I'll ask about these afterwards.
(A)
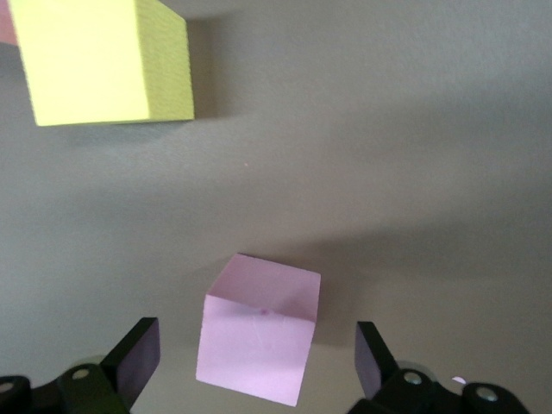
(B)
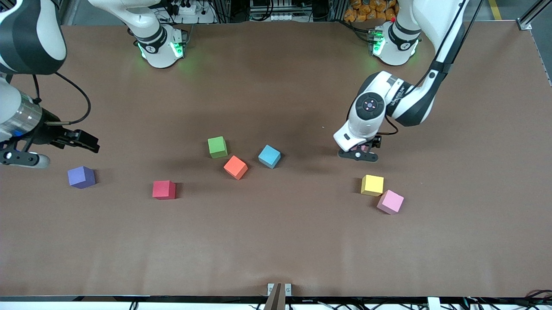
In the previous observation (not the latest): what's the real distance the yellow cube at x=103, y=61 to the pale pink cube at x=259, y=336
6.3 inches
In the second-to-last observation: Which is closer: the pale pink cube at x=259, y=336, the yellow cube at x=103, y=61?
the yellow cube
